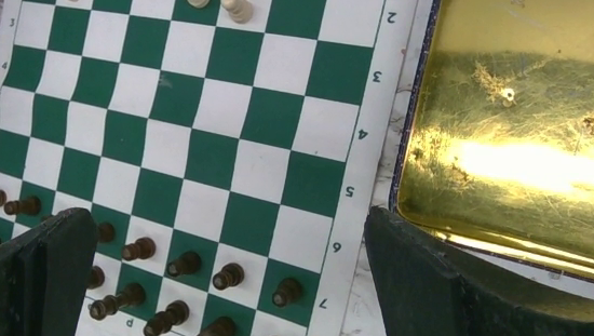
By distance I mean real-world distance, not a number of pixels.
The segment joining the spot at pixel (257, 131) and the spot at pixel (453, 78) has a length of 12.5 centimeters.
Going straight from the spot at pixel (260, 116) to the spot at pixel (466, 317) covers 24.6 centimeters.
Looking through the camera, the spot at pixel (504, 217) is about 27.9 centimeters away.
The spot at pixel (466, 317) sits 8.5 centimeters from the camera.
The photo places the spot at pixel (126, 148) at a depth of 34.4 centimeters.
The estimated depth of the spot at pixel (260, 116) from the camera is 31.7 centimeters.
